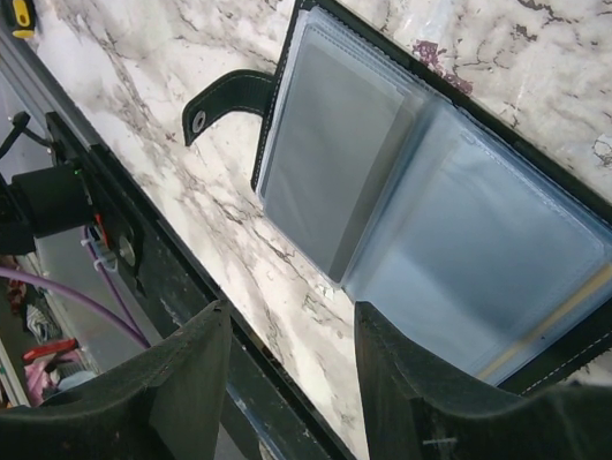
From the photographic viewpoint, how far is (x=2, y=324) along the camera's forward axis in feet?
7.090

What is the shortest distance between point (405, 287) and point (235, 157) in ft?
0.414

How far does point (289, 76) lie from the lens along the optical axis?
0.183 meters

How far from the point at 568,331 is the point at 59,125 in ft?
1.614

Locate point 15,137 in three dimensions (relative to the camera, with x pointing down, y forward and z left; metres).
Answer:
(-0.090, 0.443, 0.284)

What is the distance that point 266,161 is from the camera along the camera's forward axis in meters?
0.212

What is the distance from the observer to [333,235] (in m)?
0.191

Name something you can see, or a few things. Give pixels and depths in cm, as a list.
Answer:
- card holder (444, 259): 15.3 cm

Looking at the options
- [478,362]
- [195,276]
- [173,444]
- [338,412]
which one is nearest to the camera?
[173,444]

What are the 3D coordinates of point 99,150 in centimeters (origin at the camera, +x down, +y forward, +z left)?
(-7.6, 43.5, 19.7)

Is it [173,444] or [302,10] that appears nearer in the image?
[173,444]

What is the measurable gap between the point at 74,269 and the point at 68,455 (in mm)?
691

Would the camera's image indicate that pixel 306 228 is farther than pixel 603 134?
Yes

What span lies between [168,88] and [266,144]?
0.351 ft

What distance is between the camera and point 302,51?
173 millimetres

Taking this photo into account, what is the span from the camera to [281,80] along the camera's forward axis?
0.193 m

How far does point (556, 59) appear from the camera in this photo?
12.0cm

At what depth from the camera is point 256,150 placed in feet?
0.768
